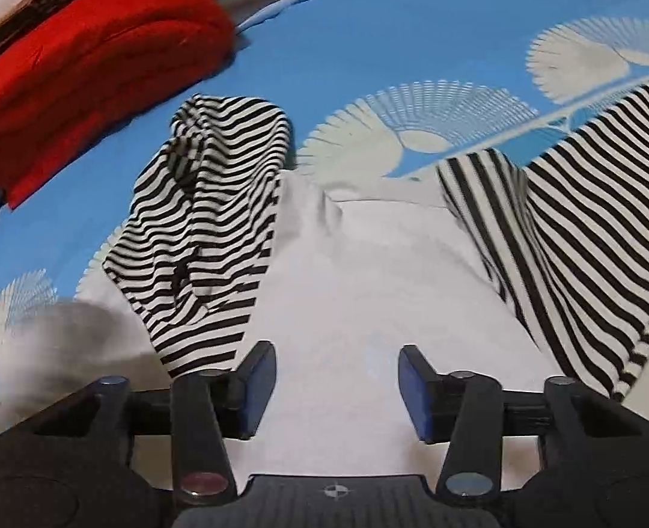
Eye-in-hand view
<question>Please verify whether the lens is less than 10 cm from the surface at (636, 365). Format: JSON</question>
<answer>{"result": false}</answer>
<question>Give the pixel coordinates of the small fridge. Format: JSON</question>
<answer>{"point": null}</answer>
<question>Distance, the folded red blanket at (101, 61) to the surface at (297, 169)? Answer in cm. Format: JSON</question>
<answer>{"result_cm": 43.6}</answer>
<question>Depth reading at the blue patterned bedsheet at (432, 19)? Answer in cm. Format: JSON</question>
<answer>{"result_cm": 53.8}</answer>
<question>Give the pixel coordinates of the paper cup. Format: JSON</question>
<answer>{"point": null}</answer>
